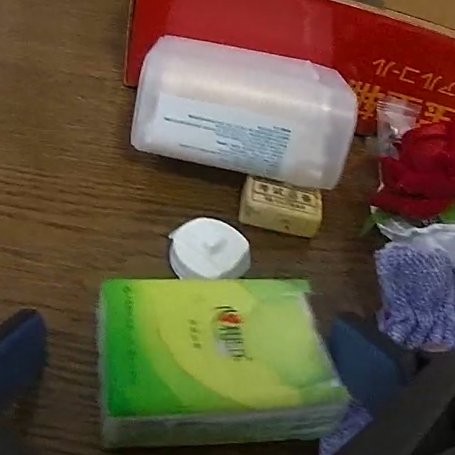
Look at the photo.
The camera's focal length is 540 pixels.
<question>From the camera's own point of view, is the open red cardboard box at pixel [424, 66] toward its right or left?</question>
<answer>Right.</answer>
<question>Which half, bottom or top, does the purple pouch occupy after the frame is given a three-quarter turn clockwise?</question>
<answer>Top.</answer>
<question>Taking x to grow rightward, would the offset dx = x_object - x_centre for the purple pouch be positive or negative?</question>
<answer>Positive.</answer>
